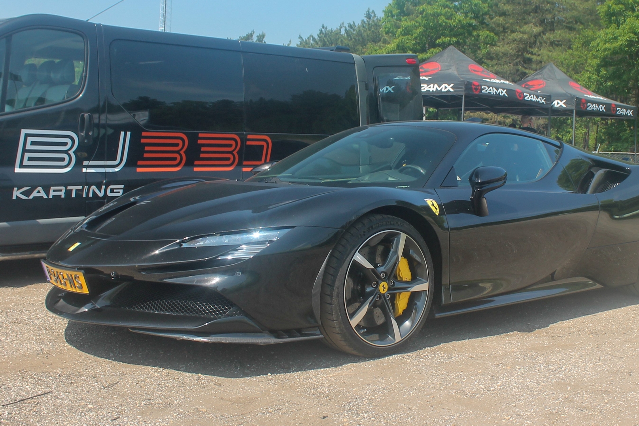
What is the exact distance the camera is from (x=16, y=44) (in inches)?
212

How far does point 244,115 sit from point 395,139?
262 cm

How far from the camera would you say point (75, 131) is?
18.4 ft

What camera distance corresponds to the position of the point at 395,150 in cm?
410

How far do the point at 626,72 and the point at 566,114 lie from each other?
70.1 ft

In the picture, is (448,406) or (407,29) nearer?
(448,406)

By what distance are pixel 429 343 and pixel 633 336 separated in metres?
1.23

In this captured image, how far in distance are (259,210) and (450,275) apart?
1064mm

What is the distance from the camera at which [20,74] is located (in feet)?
17.8

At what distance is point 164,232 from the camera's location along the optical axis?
126 inches

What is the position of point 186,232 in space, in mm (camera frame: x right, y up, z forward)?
(-582, -84, 3156)

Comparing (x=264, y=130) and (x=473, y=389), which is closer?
(x=473, y=389)

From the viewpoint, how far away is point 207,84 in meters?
6.33

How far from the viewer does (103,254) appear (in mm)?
3240

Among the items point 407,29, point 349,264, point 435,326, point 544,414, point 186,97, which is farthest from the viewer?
point 407,29

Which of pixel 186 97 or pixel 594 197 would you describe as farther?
pixel 186 97

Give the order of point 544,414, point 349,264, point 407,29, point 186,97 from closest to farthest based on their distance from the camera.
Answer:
point 544,414 → point 349,264 → point 186,97 → point 407,29

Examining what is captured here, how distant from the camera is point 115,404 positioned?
109 inches

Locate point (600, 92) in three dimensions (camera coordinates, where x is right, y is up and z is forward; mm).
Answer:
(16384, 7021, 39326)

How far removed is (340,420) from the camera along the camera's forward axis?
2.62 meters

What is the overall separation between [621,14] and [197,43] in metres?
37.9

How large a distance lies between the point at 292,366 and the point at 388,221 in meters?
0.81

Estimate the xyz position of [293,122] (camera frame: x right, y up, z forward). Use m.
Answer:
(-0.25, 0.89, 6.90)
